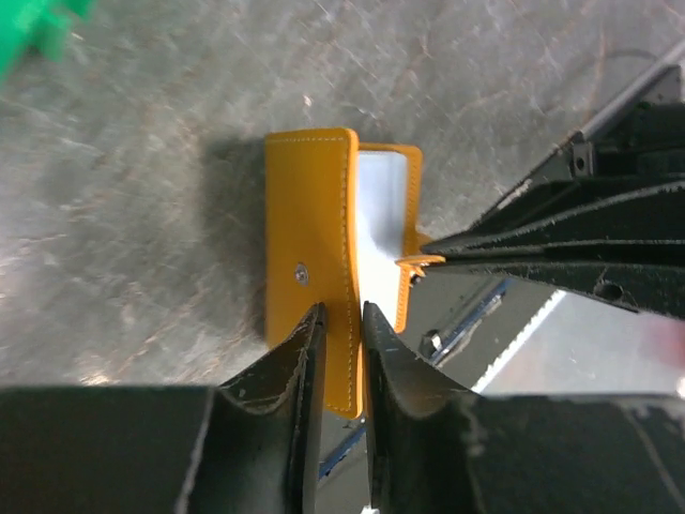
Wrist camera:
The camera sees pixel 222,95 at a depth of 0.180 m.
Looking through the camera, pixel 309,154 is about 0.150 m away.
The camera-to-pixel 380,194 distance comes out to 0.200 m.
